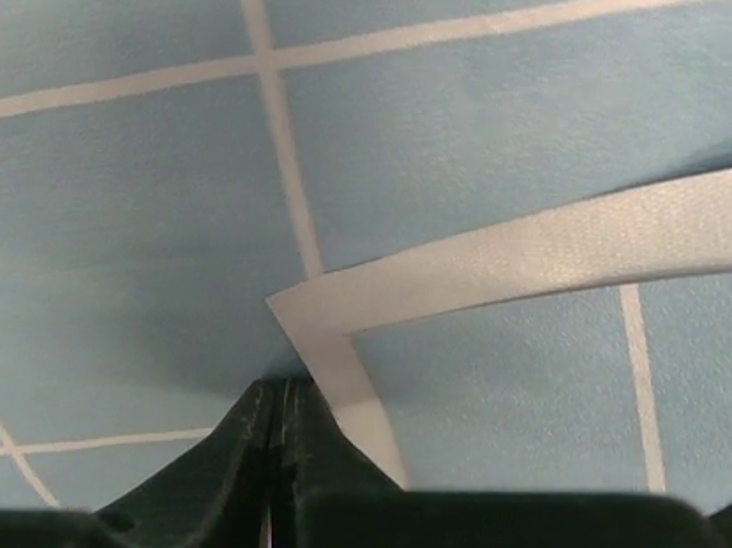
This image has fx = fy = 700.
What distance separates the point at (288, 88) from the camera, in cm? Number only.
10.9
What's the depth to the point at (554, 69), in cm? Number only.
10.8
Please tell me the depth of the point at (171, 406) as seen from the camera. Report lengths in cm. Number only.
15.4
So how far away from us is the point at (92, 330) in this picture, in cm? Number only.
13.8
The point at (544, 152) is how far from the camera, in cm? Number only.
11.6
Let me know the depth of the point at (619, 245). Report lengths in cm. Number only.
12.6
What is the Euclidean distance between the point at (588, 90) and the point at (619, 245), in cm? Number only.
3.0
